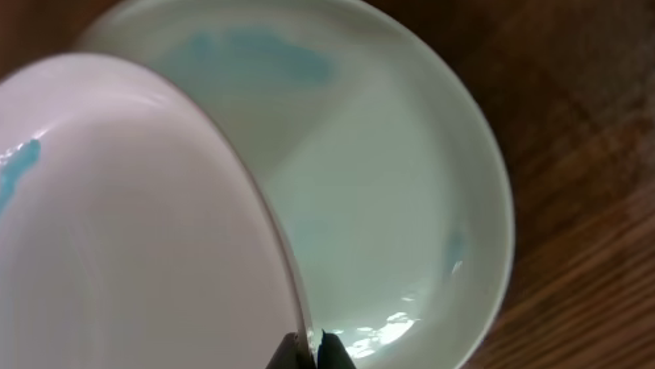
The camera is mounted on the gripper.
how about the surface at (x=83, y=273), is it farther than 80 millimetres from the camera Yes
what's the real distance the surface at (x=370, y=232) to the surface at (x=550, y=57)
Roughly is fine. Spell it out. Eighty-nine millimetres
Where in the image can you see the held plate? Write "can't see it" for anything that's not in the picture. (x=103, y=264)
